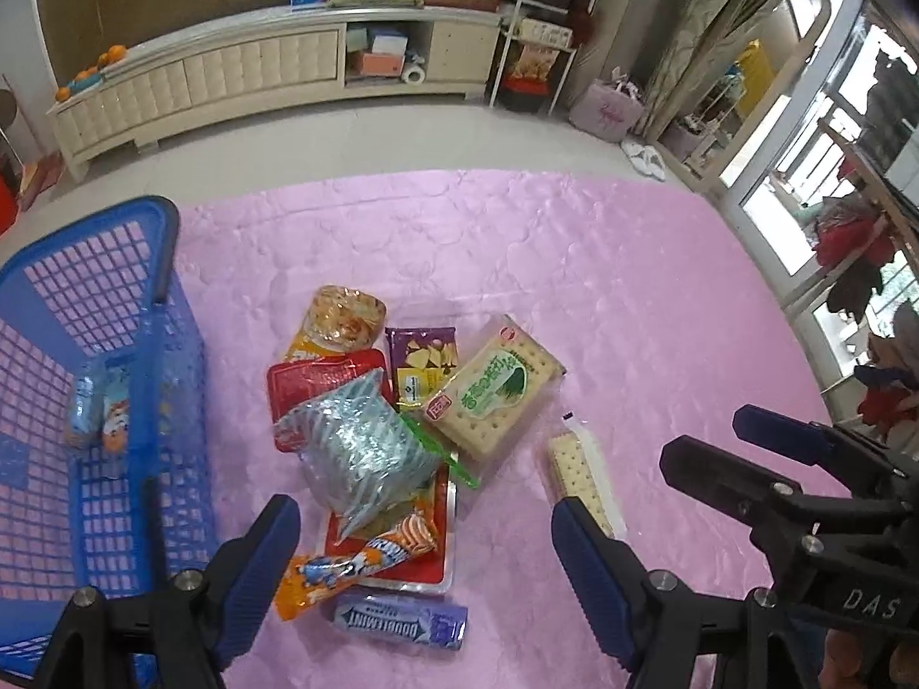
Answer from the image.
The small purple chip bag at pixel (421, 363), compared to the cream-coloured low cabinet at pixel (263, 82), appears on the right side in the image.
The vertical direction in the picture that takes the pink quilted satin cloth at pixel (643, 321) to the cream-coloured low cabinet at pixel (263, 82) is up.
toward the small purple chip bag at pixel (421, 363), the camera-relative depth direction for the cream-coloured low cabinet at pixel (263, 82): closer
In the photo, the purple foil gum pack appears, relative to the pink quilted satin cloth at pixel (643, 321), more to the left.
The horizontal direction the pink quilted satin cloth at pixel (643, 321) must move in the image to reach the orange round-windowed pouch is left.
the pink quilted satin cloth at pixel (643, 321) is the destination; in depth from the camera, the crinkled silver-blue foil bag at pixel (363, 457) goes farther
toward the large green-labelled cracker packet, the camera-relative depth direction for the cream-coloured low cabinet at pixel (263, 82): closer
